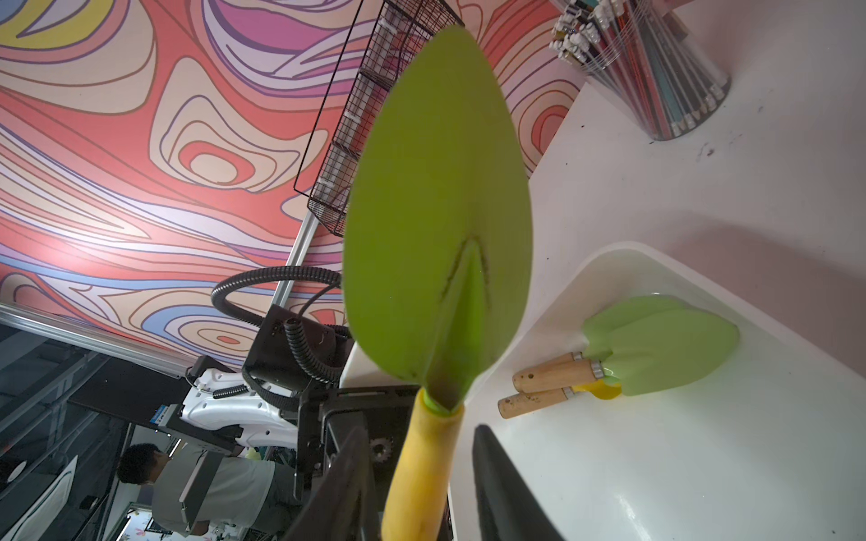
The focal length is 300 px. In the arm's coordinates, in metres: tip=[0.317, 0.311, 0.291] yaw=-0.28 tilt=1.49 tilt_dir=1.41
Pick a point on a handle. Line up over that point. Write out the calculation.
Handle: at (421, 467)
Going straight down, the gripper lands at: (420, 442)
Gap right in the image ≈ -0.005 m
Gap up in the image ≈ -0.005 m
Image right, in the arm's axes = (cos(yaw), sin(yaw)) = (cos(-0.28), sin(-0.28)) = (0.961, -0.276)
Image up, in the arm's axes = (-sin(yaw), cos(yaw)) = (0.276, 0.961)
Move = gap right · image right + gap up · image up = -0.005 · (0.961, -0.276) + (-0.005) · (0.276, 0.961) = (-0.006, -0.003) m
New position = tip + move = (0.317, 0.311) + (-0.006, -0.003) = (0.311, 0.308) m
Length of the move = √((-0.006)² + (-0.003)²) = 0.007 m
Lined up to begin with (within 0.02 m)? 0.007 < 0.02, so yes
